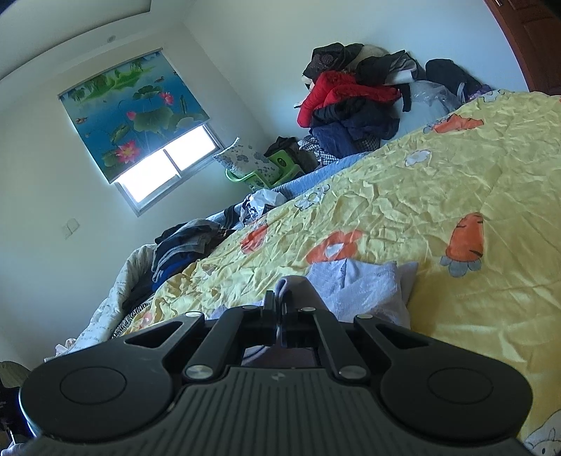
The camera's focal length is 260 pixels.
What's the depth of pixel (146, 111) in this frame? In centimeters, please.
211.7 centimeters
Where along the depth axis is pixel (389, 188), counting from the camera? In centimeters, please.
44.2 centimeters
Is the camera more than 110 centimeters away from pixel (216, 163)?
yes
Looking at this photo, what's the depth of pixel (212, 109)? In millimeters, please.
2544 millimeters
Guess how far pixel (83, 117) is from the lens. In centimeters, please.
174.7 centimeters
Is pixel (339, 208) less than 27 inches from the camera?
yes
